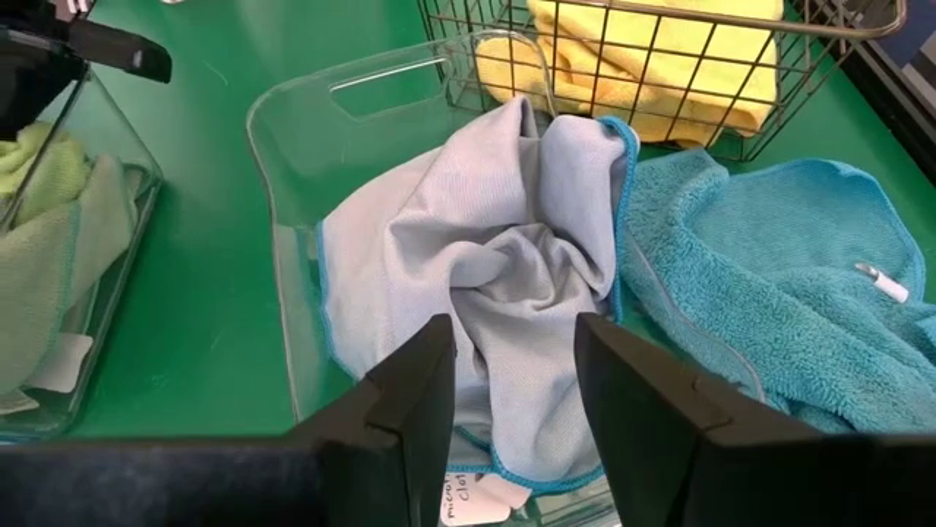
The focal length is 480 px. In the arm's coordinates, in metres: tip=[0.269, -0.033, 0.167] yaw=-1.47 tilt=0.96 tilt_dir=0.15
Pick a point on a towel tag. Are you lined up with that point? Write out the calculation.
Towel tag: at (467, 495)
Where the gripper would land if it went straight down: (511, 467)
Offset right in the image ≈ -0.023 m
Offset up in the image ≈ -0.006 m
Image right, in the arm's axes = (cos(yaw), sin(yaw)) = (cos(-1.47), sin(-1.47)) = (0.101, -0.995)
Image up, in the arm's axes = (-sin(yaw), cos(yaw)) = (0.995, 0.101)
Move = offset right × image right + offset up × image up = -0.023 × (0.101, -0.995) + (-0.006) × (0.995, 0.101) = (-0.008, 0.022) m
Target = tip + move = (0.269, -0.033) + (-0.008, 0.022) = (0.261, -0.011) m
Length of the move = √((-0.008)² + 0.022²) = 0.023 m
Lined up (within 0.02 m)? 0.023 ≥ 0.02, so no
